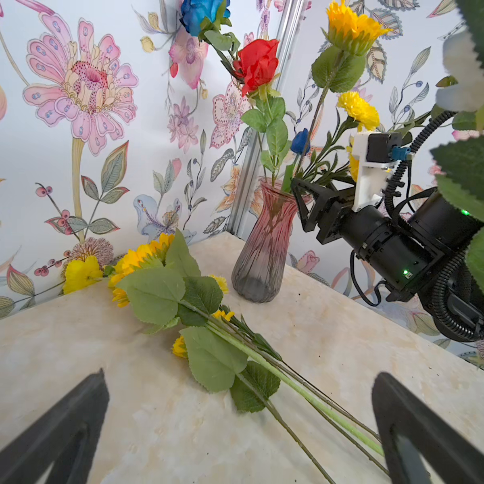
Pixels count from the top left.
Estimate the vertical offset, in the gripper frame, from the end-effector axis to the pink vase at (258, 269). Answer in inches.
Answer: 8.0 down
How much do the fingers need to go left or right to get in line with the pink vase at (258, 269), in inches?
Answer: 1.4 to the right
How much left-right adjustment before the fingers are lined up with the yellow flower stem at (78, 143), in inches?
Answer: 8.8 to the left
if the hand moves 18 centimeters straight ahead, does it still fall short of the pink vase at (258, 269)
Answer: Yep
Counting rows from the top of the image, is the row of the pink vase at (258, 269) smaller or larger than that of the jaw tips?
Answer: Smaller
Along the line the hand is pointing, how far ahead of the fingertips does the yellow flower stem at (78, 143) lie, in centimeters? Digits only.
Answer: 32.6
